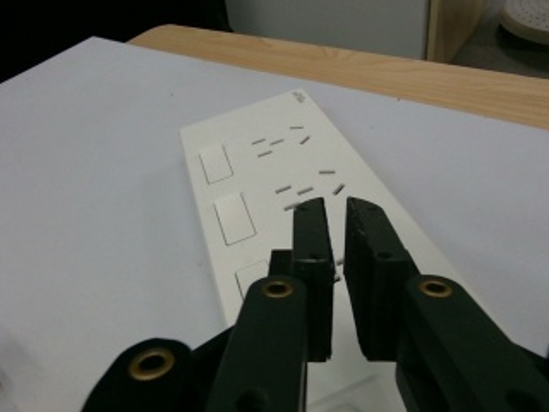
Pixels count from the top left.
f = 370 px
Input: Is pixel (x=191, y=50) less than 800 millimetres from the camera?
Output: yes
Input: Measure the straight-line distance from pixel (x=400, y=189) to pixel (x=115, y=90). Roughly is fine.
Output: It comes to 284 millimetres.
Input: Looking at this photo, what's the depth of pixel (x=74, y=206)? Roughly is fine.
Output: 246 millimetres from the camera.
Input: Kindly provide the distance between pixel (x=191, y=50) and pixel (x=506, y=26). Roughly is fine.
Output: 1479 millimetres
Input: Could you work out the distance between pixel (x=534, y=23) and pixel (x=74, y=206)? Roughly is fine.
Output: About 1661 millimetres apart.
